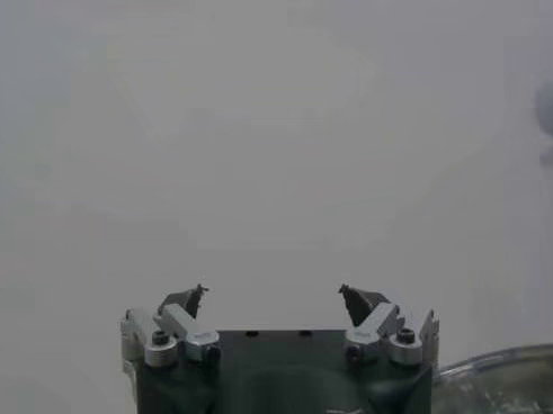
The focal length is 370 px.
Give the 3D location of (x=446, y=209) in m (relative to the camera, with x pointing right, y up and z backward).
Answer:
(0.315, -0.005, -0.708)

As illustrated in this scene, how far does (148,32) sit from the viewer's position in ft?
2.27

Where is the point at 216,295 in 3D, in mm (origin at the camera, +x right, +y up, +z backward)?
(-109, -160, -666)

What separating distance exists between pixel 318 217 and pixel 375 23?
1.295 ft

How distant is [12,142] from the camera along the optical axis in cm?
66.0

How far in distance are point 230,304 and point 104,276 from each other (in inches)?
9.36

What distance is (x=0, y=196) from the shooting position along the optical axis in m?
0.66

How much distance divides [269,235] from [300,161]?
0.15 m

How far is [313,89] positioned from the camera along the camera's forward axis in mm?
707

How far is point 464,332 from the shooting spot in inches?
27.32

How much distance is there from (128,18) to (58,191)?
1.170ft

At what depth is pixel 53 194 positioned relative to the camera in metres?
0.66

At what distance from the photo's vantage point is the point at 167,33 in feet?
2.28

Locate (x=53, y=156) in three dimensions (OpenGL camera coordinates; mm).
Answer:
(-416, 93, -662)

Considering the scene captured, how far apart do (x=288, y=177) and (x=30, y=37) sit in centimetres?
56.2

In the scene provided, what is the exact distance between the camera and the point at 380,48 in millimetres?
724

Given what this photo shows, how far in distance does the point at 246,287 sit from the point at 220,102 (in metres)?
0.35

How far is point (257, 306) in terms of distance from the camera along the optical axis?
67.1cm
